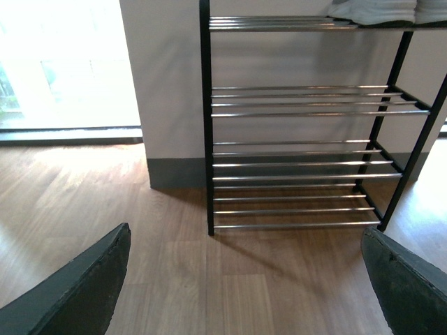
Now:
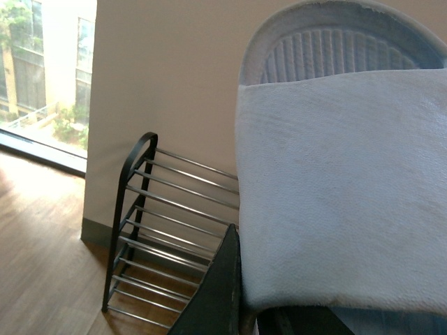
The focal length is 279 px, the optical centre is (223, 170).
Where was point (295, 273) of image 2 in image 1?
moved
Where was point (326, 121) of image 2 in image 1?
out of view
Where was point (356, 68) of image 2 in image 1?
out of view
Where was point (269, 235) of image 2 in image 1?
moved
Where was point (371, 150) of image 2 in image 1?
out of view
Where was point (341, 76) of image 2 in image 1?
out of view
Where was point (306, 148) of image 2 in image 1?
out of view
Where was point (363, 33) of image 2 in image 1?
out of view
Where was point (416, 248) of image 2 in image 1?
out of view
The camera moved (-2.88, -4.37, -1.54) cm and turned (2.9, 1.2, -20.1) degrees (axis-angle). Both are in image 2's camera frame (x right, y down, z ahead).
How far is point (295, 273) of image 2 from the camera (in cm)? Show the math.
Match in image 1: it moved, so can't triangulate
Depth by eye ≈ 6.1 cm
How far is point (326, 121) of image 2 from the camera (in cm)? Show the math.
Match in image 1: out of view, so can't triangulate
Depth by eye ≈ 8.0 cm
